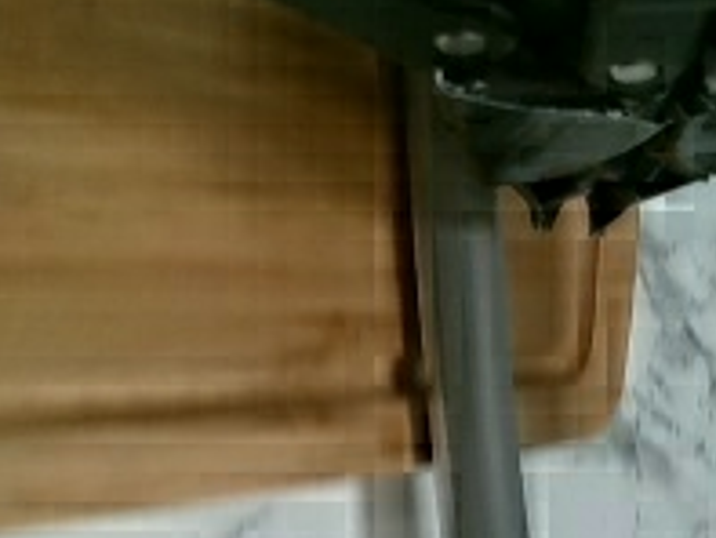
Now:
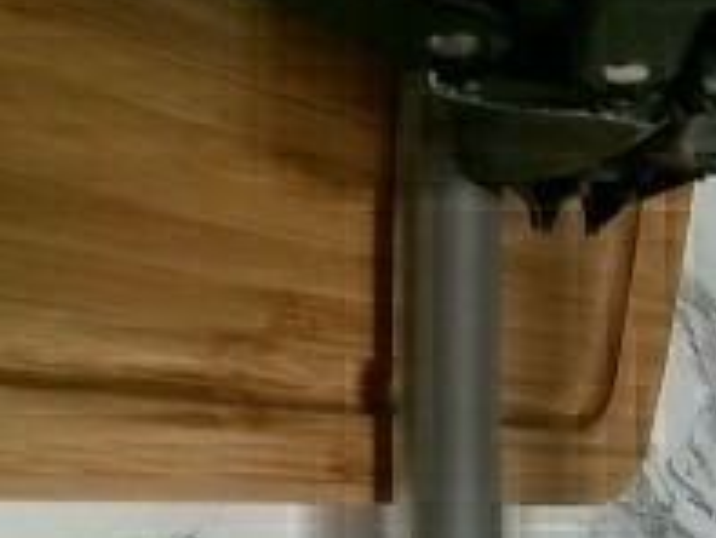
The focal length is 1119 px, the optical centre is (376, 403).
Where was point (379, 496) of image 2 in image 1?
[420, 458]
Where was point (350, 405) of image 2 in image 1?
[391, 391]
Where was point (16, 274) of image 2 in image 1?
[131, 331]
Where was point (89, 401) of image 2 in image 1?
[194, 423]
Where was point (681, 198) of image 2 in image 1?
hidden
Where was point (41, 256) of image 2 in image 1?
[147, 313]
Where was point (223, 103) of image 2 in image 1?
[268, 159]
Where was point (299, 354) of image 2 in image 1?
[345, 357]
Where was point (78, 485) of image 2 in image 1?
[194, 491]
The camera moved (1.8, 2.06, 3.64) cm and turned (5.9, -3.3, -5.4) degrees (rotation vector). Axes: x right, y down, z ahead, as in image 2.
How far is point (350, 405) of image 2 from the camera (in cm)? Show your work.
Match in image 1: (391, 391)
Lens distortion: small
Without the rotation = (391, 391) rotated by (-5.9, 3.3, 5.4) degrees = (451, 511)
Shift in y = 511 - 405 = 106 px
Pixels from centre = 511 - 403 = 108 px
Depth = (focal length × move down - pixels from centre × move ahead) / shift = (1119 × 2.06 - 108 × 3.64) / 106 = (2305.14 - 393.12) / 106 = 1912.02 / 106 = 18.0 cm
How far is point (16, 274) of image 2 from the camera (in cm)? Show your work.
Match in image 1: (131, 331)
Lens distortion: small
Without the rotation = (131, 331) rotated by (-5.9, 3.3, 5.4) degrees = (201, 427)
Shift in x = 201 - 16 = 185 px
Pixels from centre = 201 - 376 = -175 px
Depth = (focal length × move right - pixels from centre × move ahead) / shift = (1119 × 1.8 - (-175) × 3.64) / 185 = (2014.2 - (-637)) / 185 = 2651.2 / 185 = 14.3 cm
